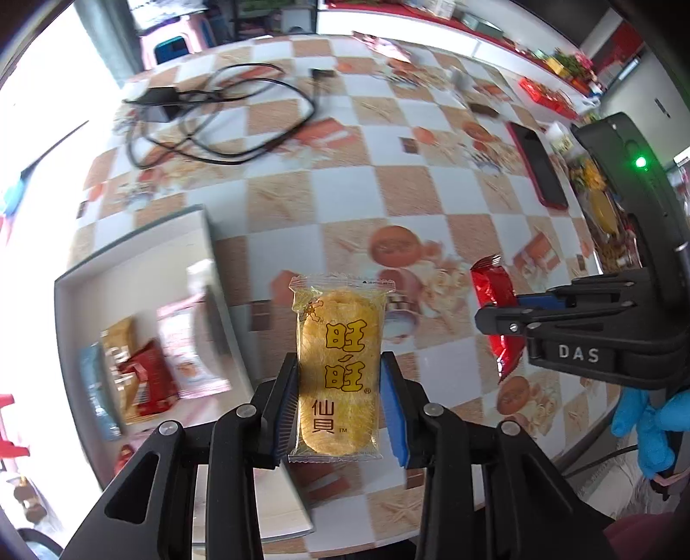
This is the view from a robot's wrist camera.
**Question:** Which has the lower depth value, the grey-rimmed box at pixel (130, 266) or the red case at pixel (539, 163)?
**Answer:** the grey-rimmed box

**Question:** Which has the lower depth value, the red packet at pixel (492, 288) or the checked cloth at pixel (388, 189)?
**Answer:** the red packet

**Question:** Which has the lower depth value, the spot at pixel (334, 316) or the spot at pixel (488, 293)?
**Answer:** the spot at pixel (334, 316)

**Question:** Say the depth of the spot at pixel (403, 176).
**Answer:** 259mm

